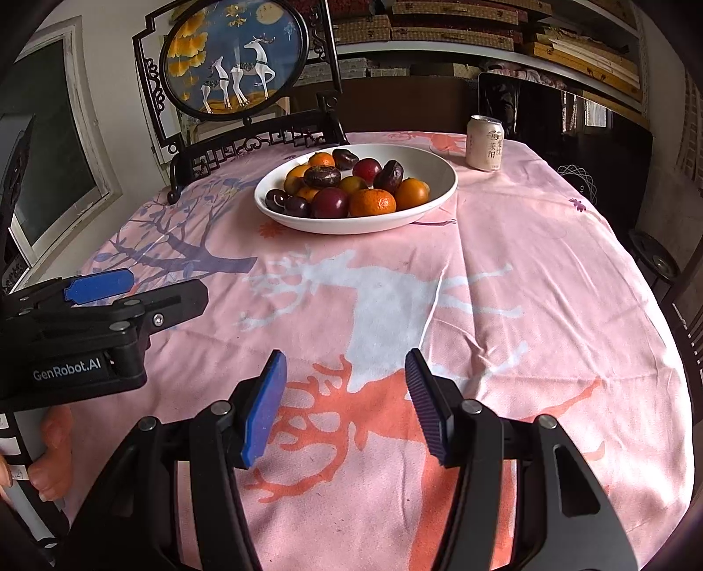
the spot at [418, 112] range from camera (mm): 936
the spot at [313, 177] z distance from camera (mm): 270
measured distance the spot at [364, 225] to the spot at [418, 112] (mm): 1011
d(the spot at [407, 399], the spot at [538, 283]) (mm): 156
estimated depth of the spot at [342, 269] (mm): 238
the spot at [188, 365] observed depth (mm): 180
